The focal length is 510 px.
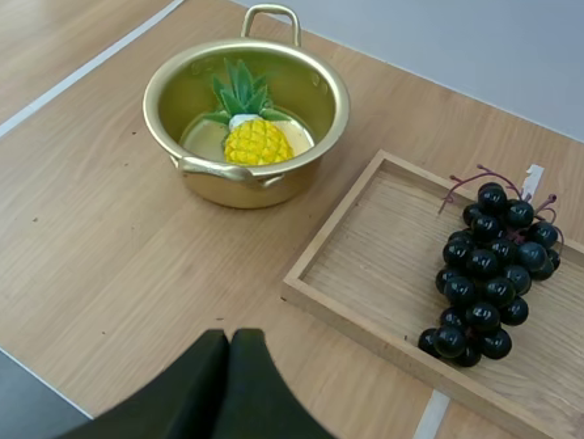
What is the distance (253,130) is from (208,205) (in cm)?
7.5

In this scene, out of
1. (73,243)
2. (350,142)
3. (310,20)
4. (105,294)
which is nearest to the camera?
(105,294)

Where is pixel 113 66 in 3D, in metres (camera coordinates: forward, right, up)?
(0.535, -0.190, 0.163)

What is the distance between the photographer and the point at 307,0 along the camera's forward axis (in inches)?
22.06

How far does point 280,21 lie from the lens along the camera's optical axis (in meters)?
0.60

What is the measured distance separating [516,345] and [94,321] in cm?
30.3

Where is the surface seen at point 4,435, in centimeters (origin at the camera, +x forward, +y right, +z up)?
(96.6, -55.2, -41.5)

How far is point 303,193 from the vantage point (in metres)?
0.45

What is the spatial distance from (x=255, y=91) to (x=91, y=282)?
0.714ft

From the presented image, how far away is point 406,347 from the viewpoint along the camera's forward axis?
1.119 feet

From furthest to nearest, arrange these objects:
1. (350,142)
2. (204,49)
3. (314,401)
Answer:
(350,142) > (204,49) > (314,401)

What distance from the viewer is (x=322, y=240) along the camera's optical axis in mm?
388

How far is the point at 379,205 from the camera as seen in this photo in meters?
0.43

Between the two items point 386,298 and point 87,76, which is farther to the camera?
point 87,76

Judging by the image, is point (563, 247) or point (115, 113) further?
point (115, 113)

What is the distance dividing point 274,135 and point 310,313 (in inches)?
5.62

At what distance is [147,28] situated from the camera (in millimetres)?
577

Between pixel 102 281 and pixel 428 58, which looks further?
pixel 428 58

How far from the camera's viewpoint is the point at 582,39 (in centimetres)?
43.8

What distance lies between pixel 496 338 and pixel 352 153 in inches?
8.54

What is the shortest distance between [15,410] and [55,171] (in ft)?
2.51

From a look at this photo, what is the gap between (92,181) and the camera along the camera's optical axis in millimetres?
441

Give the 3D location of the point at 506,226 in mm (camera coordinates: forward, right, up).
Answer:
(384, 162, -5)
